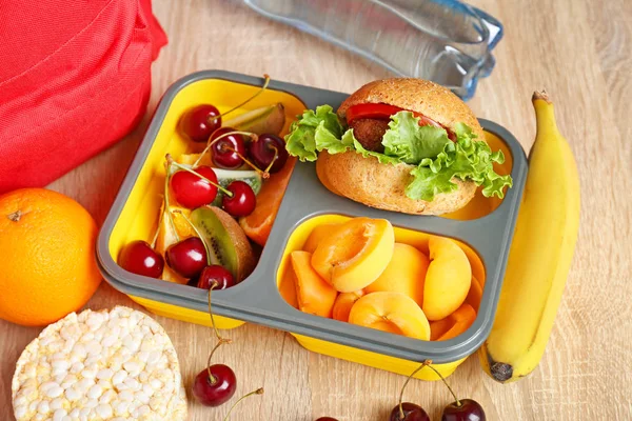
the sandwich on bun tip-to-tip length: 5.3 inches
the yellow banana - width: 1.5 inches
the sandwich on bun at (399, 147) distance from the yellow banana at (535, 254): 4.2 inches
